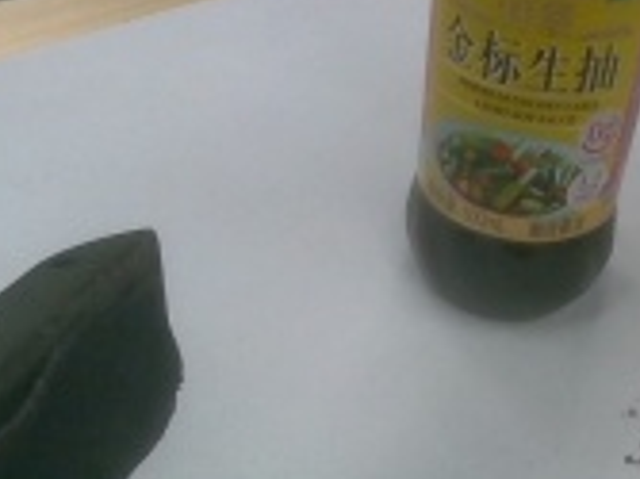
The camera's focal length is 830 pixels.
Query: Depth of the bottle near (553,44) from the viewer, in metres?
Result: I'd say 0.187 metres.
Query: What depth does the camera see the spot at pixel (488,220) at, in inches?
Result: It's about 8.8 inches away.
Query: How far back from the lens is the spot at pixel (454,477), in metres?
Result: That's 0.210 metres.
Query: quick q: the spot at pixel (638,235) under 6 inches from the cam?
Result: No.
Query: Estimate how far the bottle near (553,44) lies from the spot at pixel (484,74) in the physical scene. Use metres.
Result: It's about 0.019 metres.
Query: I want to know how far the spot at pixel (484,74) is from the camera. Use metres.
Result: The spot at pixel (484,74) sits about 0.200 metres away.
